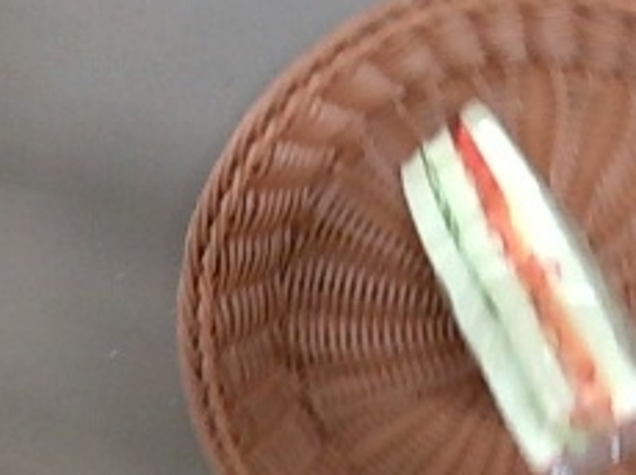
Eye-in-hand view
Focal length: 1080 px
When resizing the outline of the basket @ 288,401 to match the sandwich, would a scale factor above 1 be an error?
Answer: yes
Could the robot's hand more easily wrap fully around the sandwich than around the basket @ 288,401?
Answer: yes
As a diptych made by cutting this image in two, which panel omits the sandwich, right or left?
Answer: left
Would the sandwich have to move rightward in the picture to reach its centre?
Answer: no
